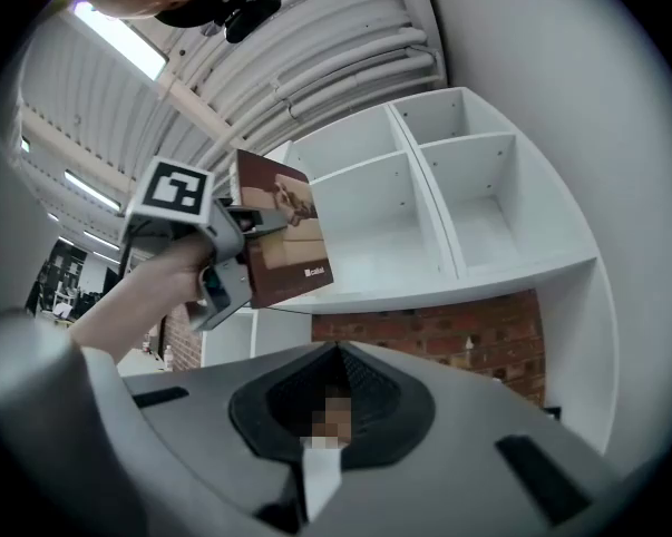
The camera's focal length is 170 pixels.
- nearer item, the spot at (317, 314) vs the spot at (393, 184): spot at (393, 184)
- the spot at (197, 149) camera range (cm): 134.5
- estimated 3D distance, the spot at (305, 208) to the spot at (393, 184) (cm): 27.2
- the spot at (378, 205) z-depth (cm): 49.8
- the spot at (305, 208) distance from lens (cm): 29.7
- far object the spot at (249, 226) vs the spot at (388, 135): spot at (388, 135)
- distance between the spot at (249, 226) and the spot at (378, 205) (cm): 41.9
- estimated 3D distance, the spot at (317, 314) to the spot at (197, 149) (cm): 227.3
